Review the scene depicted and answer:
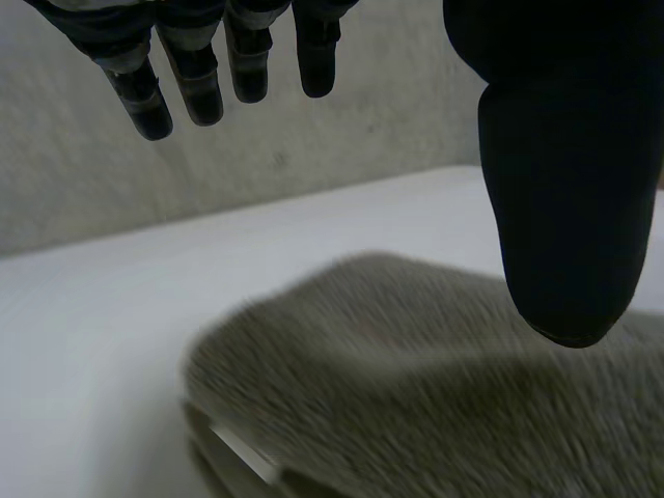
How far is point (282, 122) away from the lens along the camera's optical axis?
2.324 ft

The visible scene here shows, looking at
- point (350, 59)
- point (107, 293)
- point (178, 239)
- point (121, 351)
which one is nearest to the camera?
point (121, 351)

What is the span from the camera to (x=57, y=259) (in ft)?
1.737

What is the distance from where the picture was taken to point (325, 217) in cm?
62.6

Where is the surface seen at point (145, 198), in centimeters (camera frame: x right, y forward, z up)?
(-28.9, 62.6, 8.3)

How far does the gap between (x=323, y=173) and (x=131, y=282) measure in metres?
0.432

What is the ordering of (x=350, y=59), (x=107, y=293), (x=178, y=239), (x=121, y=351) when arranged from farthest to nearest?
(x=350, y=59) → (x=178, y=239) → (x=107, y=293) → (x=121, y=351)

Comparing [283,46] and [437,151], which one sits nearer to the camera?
[283,46]

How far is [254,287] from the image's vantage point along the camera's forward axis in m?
0.410

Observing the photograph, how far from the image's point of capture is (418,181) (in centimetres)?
82.1

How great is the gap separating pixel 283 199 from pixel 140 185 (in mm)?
240

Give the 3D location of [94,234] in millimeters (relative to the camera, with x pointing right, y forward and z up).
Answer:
(-354, 601, 26)

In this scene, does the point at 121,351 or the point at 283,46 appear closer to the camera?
the point at 121,351

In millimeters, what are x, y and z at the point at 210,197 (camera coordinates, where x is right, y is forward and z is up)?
(-205, 678, 91)

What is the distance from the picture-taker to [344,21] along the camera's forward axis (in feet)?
2.356

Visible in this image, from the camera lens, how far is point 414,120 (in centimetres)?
85.8

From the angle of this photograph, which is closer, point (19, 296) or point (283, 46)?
point (19, 296)

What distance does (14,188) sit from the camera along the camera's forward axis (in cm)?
53.8

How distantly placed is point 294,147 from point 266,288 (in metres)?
0.395

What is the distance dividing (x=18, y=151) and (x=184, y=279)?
1.025 ft

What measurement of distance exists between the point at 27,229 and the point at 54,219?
3.5cm

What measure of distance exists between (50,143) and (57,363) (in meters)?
0.373

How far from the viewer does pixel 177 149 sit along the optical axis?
633 millimetres
